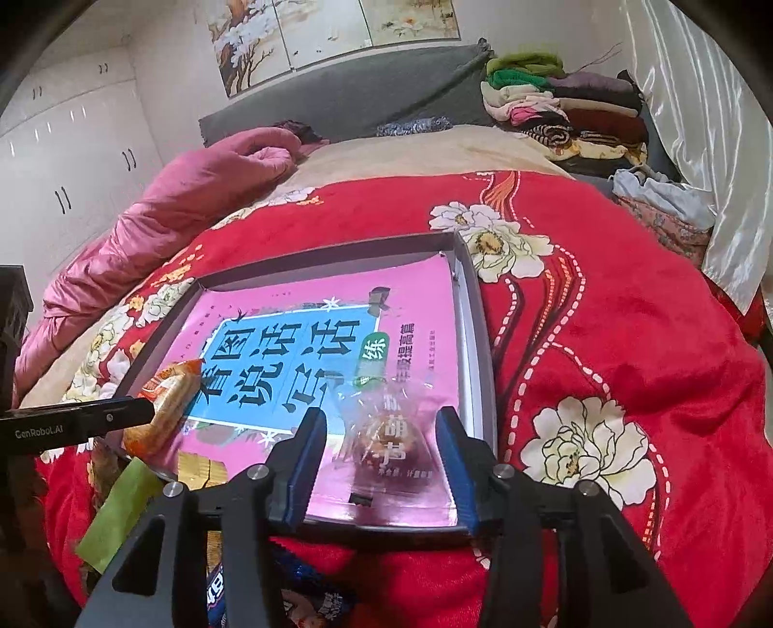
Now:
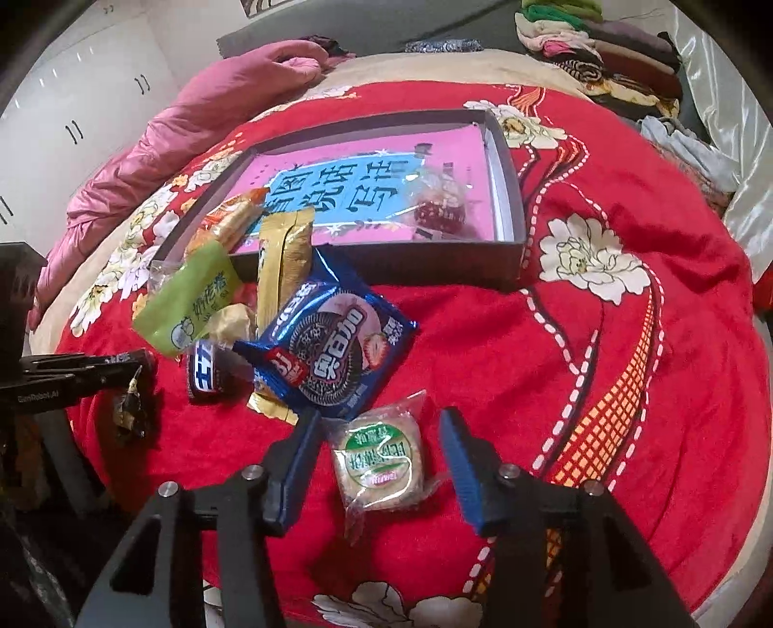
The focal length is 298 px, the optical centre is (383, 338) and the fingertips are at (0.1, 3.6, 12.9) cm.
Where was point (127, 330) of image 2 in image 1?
[86, 493]
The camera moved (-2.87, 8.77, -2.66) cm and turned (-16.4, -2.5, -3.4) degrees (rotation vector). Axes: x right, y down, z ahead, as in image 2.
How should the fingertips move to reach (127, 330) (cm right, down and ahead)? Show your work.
In image 1: (86, 493)
Lens distortion: too large to triangulate
Depth by eye ≈ 20.4 cm
Right of the camera ≈ -24.3 cm
Down from the camera ≈ -0.8 cm
Offset = (right, down, depth) − fingertips = (-24.3, -0.8, 20.4) − (0.1, 3.6, 12.9) = (-24.4, -4.4, 7.5) cm
Between the fingers? no
